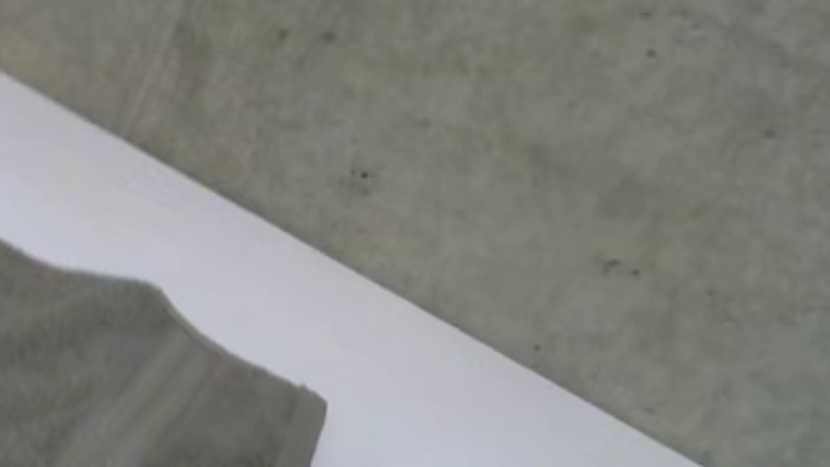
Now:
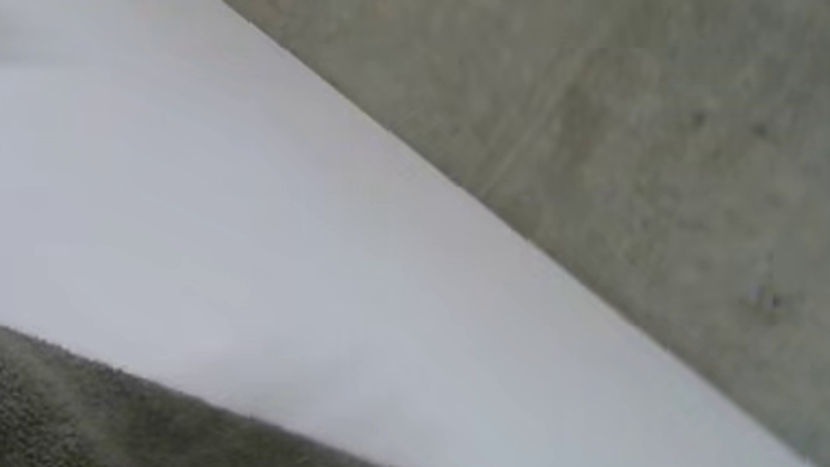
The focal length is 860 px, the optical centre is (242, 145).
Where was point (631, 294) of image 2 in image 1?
[258, 194]
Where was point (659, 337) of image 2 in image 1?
[286, 226]
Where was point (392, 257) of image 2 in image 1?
[21, 205]
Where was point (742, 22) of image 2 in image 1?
out of view
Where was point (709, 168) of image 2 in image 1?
[297, 75]
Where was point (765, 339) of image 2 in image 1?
[362, 209]
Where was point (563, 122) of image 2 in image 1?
[178, 55]
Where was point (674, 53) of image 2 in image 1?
out of view
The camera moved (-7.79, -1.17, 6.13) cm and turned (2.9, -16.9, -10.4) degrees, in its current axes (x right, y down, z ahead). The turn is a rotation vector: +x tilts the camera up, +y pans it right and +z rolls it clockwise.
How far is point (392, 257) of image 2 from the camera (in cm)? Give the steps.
Match in image 1: (21, 205)
Lens distortion: small
With the camera's turn undone = (21, 205) rotated by (-2.9, 16.9, 10.4) degrees = (267, 229)
Shift in x = 267 - 392 = -125 px
Pixels from centre = 267 - 242 = 25 px
Depth = (focal length * move right - pixels from centre * move ahead) / shift = (860 * (-7.79) - 25 * 6.13) / (-125) = (-6699.4 - 153.25) / (-125) = -6852.65 / (-125) = 54.8 cm
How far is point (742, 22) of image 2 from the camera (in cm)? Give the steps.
Match in image 1: out of view, so can't triangulate
Depth by eye: about 59.5 cm
